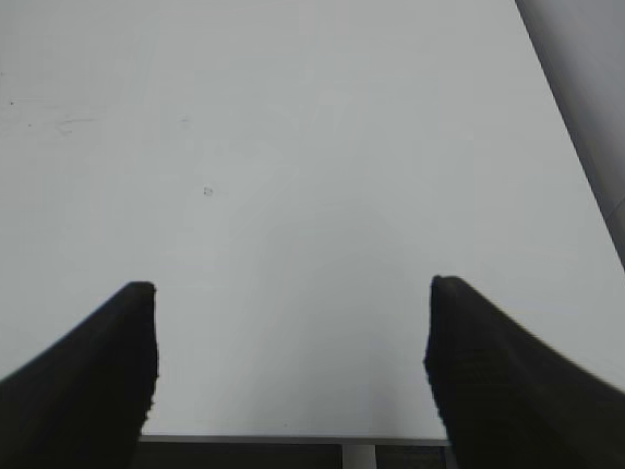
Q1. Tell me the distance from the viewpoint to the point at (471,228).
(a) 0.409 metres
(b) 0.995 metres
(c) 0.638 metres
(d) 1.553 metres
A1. a

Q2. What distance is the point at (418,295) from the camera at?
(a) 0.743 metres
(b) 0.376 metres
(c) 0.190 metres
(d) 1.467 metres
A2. b

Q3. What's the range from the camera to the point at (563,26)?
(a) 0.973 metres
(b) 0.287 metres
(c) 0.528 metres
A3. c

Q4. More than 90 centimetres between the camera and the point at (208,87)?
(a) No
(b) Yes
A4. a

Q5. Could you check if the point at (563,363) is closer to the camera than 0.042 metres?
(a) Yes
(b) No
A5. b

